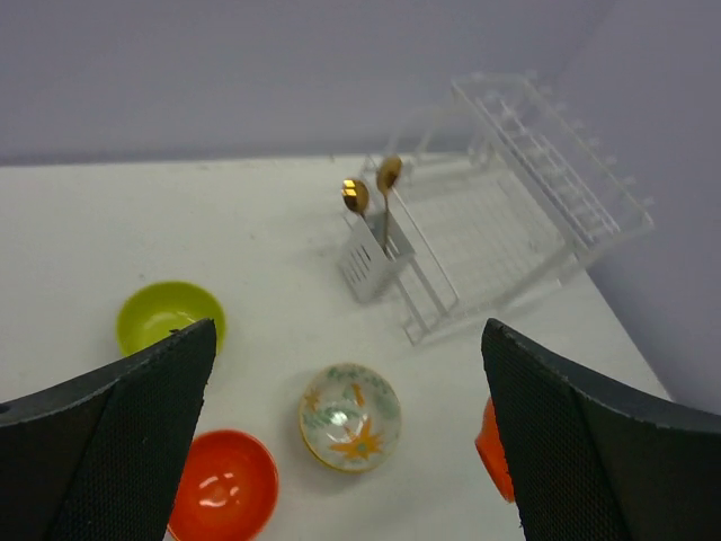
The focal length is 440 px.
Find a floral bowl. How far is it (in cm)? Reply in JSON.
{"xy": [349, 416], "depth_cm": 54.4}
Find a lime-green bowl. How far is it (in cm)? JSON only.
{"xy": [163, 307], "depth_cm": 51.6}
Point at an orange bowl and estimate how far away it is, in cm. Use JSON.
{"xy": [227, 496], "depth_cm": 45.5}
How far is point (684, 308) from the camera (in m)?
0.778
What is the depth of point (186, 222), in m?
0.642
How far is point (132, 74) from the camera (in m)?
0.572
